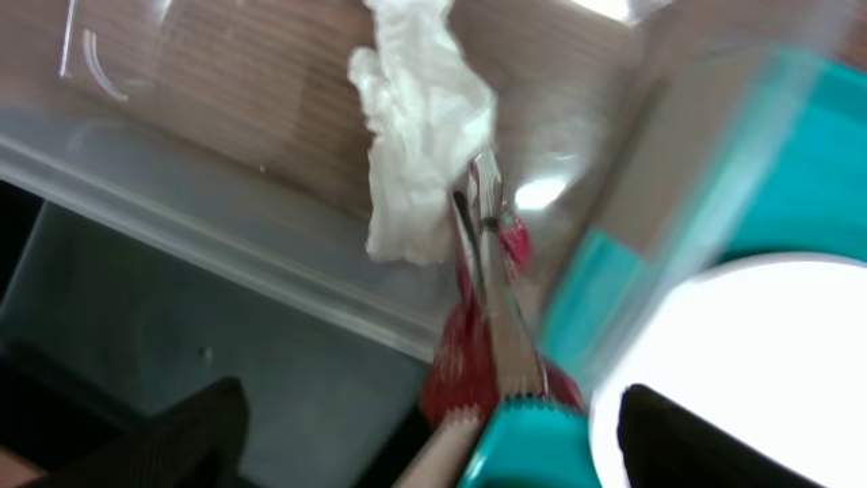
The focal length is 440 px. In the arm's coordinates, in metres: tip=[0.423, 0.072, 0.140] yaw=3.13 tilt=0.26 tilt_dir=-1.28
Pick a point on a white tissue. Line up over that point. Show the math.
White tissue: at (428, 103)
Going straight down, the gripper lands at: (456, 252)
Gap right in the picture ≈ -0.011 m
Gap up in the picture ≈ 0.073 m
Picture right, in the arm's axes = (cos(yaw), sin(yaw)) = (cos(3.13), sin(3.13)) = (-1.000, 0.012)
Picture up, in the arm's axes = (-sin(yaw), cos(yaw)) = (-0.012, -1.000)
Move = gap right × picture right + gap up × picture up = -0.011 × (-1.000, 0.012) + 0.073 × (-0.012, -1.000) = (0.010, -0.073) m
Goal = tip + move = (0.423, 0.072) + (0.010, -0.073) = (0.433, -0.001) m
Distance to move = √(0.010² + (-0.073)²) = 0.074 m
Lined up before moving (within 0.02 m)? 0.074 ≥ 0.02, so no
